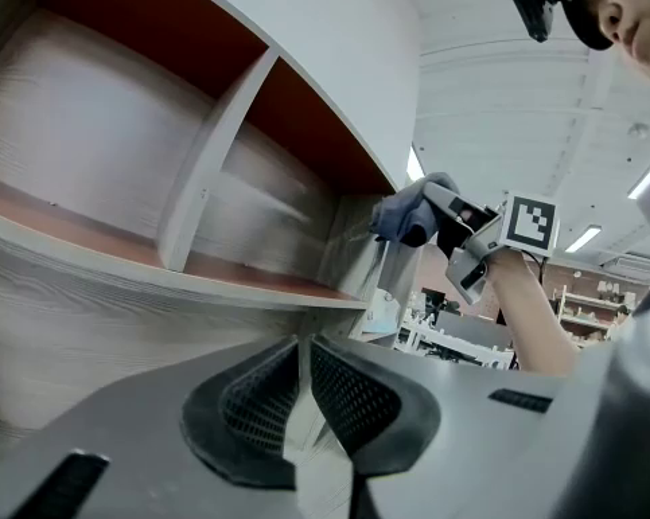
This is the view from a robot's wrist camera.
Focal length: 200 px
Q: Guess how far the spot at pixel 419,336 is from the lens. Measure in inches.
A: About 105.1 inches from the camera.
Q: Guess how far the cloth seen at 405,210 is from the lens. Measure in inches.
A: About 11.7 inches from the camera.
Q: Guess how far the spot at pixel 250,238 is from the lens. Measure in inches.
A: About 11.8 inches from the camera.
Q: Guess how far the spot at pixel 462,77 is from the lens. Measure in inches.
A: About 43.8 inches from the camera.
Q: Guess how far the spot at pixel 295,422 is from the lens. Measure in inches.
A: About 15.0 inches from the camera.
